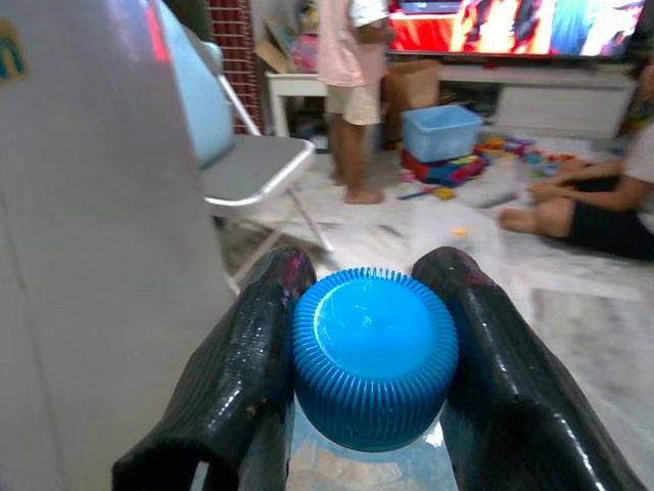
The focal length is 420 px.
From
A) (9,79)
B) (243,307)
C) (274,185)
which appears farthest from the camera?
(274,185)

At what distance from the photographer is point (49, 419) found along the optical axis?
1.407 ft

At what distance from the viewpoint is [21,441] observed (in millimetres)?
402

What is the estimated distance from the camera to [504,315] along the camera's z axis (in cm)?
6.8

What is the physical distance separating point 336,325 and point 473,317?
2.3cm

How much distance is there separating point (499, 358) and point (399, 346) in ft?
0.050

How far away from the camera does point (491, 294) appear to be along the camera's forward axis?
0.073 meters

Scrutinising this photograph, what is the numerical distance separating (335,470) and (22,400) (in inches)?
24.83

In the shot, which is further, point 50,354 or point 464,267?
point 50,354

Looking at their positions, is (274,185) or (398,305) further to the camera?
(274,185)

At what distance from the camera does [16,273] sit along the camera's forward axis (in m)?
0.376

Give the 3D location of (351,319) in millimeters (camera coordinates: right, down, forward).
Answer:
(4, 13, 71)

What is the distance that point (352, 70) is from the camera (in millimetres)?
1384

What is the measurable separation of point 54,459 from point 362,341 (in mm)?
527

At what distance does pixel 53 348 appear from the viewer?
0.424m

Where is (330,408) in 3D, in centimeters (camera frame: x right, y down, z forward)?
(0.1, 2.7, 6.6)

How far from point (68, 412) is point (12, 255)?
19.5 centimetres

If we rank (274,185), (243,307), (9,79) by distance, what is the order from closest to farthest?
(243,307) < (9,79) < (274,185)

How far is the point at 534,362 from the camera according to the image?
60 millimetres

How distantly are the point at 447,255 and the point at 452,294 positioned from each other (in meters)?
0.045

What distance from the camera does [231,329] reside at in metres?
0.064

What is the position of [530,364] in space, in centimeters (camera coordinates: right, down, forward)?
(3.0, 1.8, 6.0)

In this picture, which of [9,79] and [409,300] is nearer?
[409,300]
